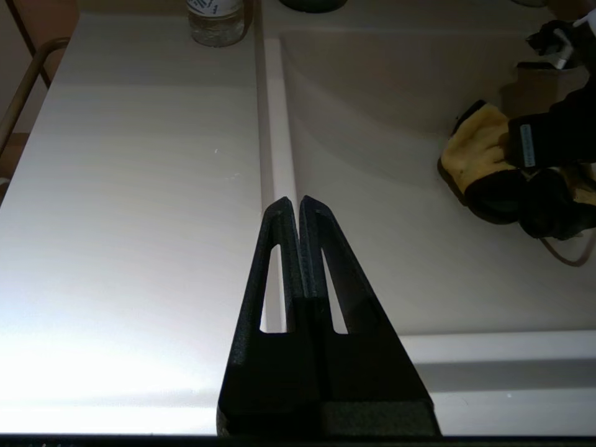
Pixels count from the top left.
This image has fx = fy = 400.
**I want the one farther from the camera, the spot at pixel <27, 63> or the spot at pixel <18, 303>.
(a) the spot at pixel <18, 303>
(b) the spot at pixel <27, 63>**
b

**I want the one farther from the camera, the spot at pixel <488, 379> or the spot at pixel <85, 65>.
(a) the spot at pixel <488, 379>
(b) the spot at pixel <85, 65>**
b

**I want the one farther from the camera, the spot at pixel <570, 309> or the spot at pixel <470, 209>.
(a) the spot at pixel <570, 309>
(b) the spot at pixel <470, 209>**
b

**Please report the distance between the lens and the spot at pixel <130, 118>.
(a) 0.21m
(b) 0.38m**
b

